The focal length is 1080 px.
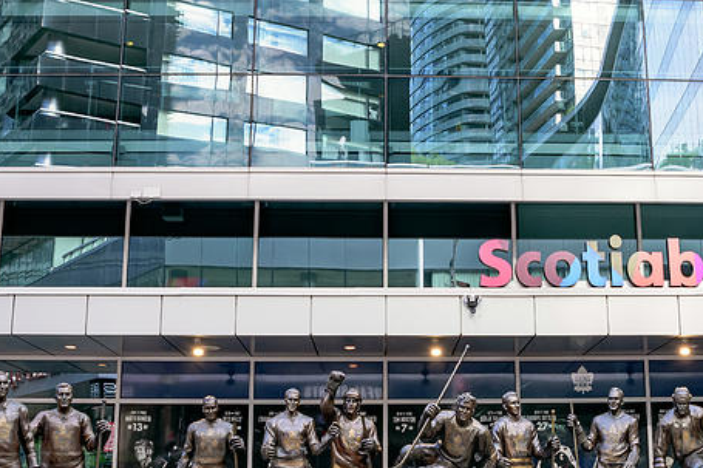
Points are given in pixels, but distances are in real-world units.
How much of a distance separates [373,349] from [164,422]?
4.23 metres

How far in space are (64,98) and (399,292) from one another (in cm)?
772

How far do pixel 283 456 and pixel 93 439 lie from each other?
9.26 feet

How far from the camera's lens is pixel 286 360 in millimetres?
21627

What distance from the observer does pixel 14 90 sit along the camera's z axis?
21783 mm

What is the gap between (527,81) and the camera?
21.4 m

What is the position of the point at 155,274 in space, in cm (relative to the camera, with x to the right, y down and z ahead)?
(-371, 76, 2102)

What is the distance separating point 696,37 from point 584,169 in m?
3.91

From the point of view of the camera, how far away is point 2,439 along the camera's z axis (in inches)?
600

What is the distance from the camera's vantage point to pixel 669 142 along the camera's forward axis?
20951mm

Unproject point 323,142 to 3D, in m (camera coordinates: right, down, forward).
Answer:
(-0.53, -1.78, 21.17)

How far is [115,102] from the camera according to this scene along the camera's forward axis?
21.5m

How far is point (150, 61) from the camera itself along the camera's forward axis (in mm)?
21925

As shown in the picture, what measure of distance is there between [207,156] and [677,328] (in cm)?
945

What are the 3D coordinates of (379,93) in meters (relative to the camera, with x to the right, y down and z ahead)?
(0.56, -2.79, 21.48)

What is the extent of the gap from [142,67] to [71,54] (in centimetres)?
144

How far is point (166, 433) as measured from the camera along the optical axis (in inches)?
835

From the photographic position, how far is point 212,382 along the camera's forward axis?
21.5 m
